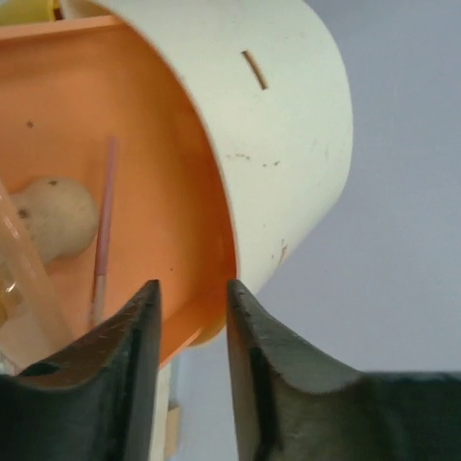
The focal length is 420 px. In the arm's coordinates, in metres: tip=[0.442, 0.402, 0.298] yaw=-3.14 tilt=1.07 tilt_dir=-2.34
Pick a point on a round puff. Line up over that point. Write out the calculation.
Round puff: at (59, 216)
Going straight down, the gripper lands at: (54, 253)
Offset right in the picture: about -0.012 m
Offset up in the picture: about 0.022 m
Picture right, in the arm's axes = (cos(yaw), sin(yaw)) = (cos(-3.14), sin(-3.14)) = (-1.000, -0.002)
Picture up, in the arm's axes = (-sin(yaw), cos(yaw)) = (0.002, -1.000)
Move = offset right * picture right + offset up * picture up = -0.012 * (-1.000, -0.002) + 0.022 * (0.002, -1.000) = (0.012, -0.022) m
New position = tip + move = (0.442, 0.402) + (0.012, -0.022) = (0.454, 0.380) m
Length of the move = sqrt(0.012^2 + (-0.022)^2) = 0.025 m
Lined up before the move (within 0.02 m)? 0.025 >= 0.02, so no
